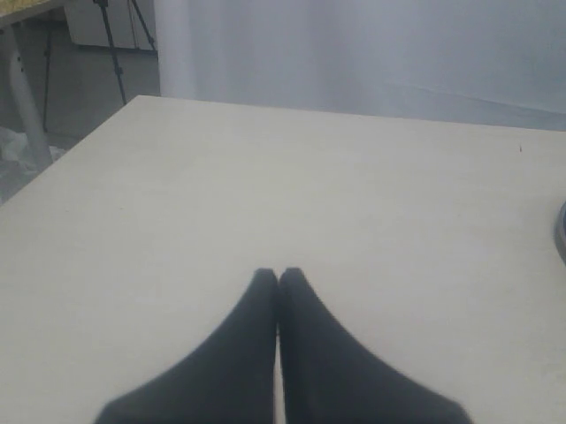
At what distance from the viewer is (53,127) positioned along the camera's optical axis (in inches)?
91.07

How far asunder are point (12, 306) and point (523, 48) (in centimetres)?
91.6

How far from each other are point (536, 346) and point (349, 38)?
71.5cm

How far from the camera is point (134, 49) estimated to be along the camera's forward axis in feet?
10.258

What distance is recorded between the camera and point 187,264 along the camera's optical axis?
38.5 centimetres

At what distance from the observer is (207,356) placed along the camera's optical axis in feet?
0.239

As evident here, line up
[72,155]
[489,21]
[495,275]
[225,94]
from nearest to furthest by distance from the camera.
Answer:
1. [495,275]
2. [72,155]
3. [489,21]
4. [225,94]

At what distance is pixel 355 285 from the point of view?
0.366 meters

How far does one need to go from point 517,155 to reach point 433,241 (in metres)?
0.229

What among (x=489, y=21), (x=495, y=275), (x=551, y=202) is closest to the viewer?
(x=495, y=275)

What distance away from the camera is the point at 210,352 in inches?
2.92

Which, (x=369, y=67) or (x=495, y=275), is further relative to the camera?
(x=369, y=67)

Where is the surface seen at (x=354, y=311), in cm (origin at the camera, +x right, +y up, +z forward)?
(5.7, -9.3, 34.2)

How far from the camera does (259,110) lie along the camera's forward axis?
667mm

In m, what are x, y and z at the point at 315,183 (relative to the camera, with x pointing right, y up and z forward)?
(0.039, 0.011, 0.499)

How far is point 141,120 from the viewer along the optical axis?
62.9 cm

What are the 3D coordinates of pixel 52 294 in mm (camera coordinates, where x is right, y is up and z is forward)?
(-185, -83, 356)

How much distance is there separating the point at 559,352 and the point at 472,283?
0.077 meters

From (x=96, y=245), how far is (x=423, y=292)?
29.2 centimetres

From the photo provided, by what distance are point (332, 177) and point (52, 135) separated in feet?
7.043

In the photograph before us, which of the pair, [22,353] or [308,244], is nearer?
[22,353]

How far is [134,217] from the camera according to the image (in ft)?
1.441

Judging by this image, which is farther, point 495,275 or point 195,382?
point 495,275
